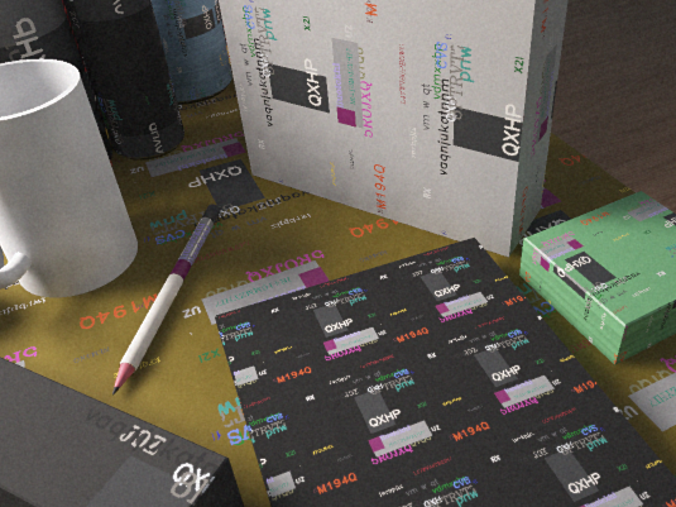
<question>Tell me the distance from the viewpoint to the box at pixel (631, 274).
(a) 0.331 m
(b) 0.163 m</question>
<answer>a</answer>
<question>Checking: how far is the mug at pixel (30, 180) from the box at pixel (631, 274)?
(a) 1.530 m
(b) 0.893 m
(c) 0.521 m
(d) 0.304 m</question>
<answer>d</answer>
<question>Say the depth of the mug at pixel (30, 180).
(a) 0.493 m
(b) 0.348 m</question>
<answer>b</answer>
<question>Work out whether the can at pixel (121, 52) or the surface at (249, 486) is the more distant one.
(a) the can at pixel (121, 52)
(b) the surface at (249, 486)</question>
<answer>a</answer>
<question>Report the depth value at the surface at (533, 81).
(a) 0.465 m
(b) 0.232 m
(c) 0.328 m</question>
<answer>c</answer>
<question>Can you see whether the surface at (297, 108) or the surface at (195, 124) is farther from the camera?
(a) the surface at (195, 124)
(b) the surface at (297, 108)</question>
<answer>a</answer>
